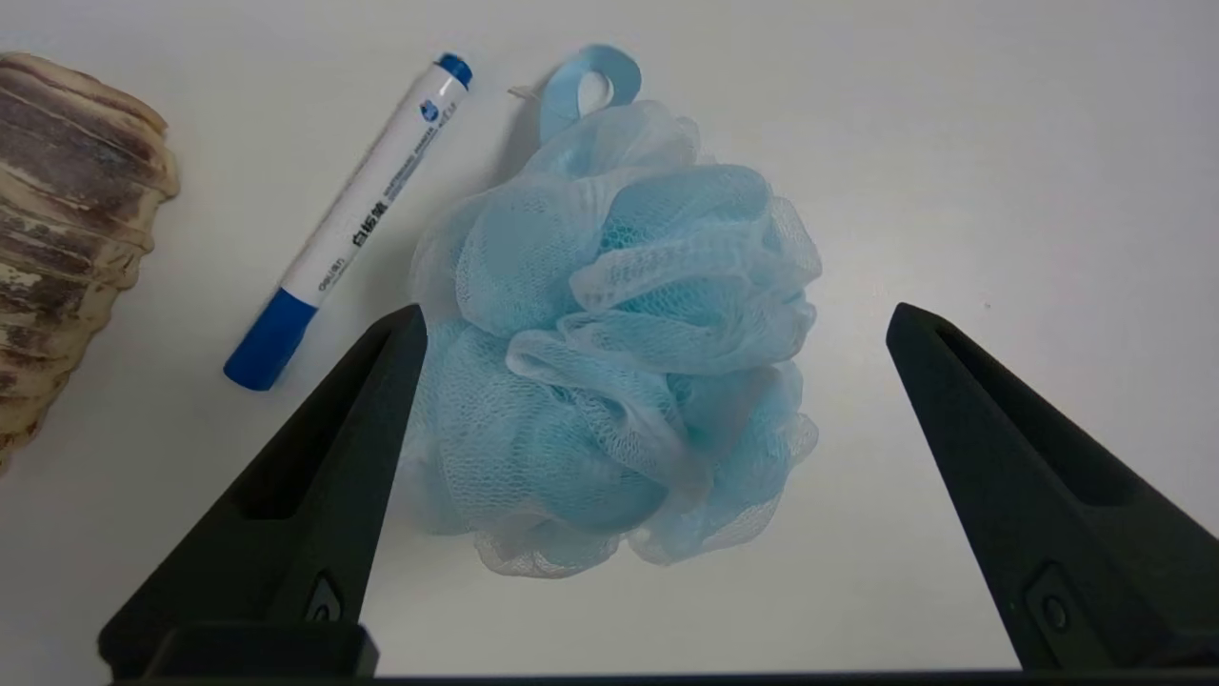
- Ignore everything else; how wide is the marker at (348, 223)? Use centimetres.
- 1.9 cm
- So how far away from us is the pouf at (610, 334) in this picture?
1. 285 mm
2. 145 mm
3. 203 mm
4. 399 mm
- 2
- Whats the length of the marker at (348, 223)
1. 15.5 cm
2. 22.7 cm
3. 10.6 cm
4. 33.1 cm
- 1
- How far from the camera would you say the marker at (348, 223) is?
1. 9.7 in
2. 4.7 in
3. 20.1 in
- 1
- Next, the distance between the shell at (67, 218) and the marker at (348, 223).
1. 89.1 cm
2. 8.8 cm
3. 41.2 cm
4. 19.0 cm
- 2
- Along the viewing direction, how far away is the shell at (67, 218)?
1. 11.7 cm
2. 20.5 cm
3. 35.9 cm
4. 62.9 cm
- 2
